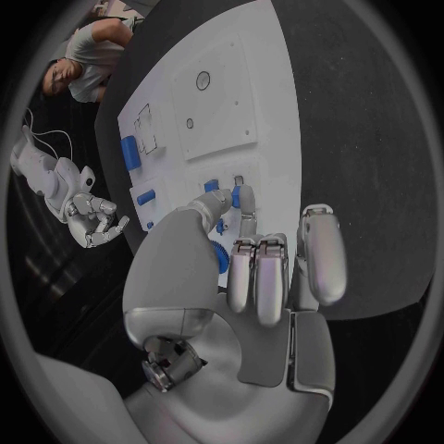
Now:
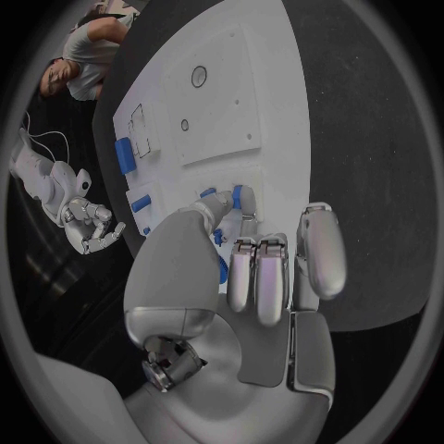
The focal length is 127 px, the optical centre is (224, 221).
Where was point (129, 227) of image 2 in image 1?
[132, 222]
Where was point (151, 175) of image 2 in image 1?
[155, 171]
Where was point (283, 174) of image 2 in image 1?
[277, 165]
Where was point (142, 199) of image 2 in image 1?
[147, 193]
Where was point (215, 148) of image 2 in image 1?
[217, 143]
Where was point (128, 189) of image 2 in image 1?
[131, 185]
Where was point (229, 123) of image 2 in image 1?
[230, 121]
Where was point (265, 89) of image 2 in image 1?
[260, 91]
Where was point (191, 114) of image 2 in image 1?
[196, 113]
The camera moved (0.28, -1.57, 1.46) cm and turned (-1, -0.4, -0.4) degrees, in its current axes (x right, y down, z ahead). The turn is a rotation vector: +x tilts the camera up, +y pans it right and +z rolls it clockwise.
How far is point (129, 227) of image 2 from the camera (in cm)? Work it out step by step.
Same point in image 1: (132, 222)
Lens distortion: too large to triangulate
Estimated depth ≈ 36.2 cm
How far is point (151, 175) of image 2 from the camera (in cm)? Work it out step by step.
Same point in image 1: (155, 171)
Lens distortion: too large to triangulate
Estimated depth ≈ 20.7 cm
